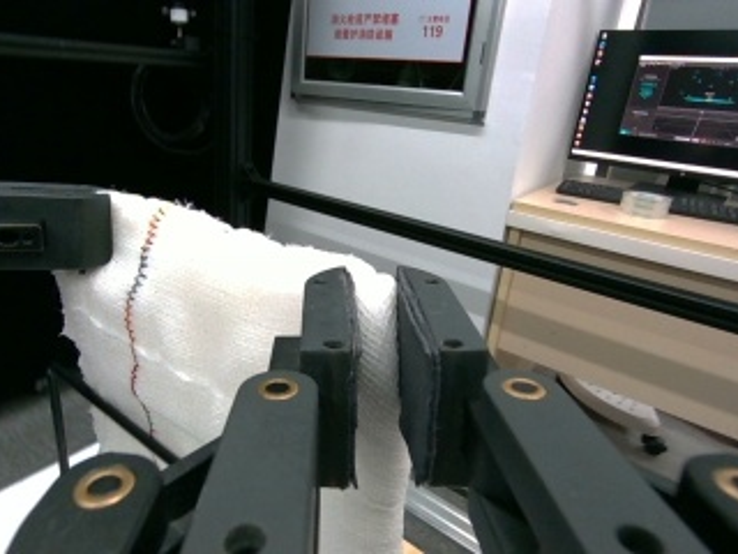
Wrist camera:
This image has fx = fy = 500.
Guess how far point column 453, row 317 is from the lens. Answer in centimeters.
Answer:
Somewhere near 8.6 cm.
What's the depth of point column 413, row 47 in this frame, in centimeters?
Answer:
I'd estimate 128.3 cm.
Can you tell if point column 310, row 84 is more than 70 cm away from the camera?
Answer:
yes
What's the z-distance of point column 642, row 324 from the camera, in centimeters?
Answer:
It's 121.5 cm away.
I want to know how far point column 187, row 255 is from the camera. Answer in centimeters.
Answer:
14.4 cm or so.
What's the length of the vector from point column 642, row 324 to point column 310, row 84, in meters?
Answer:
Around 1.091 m, point to point.
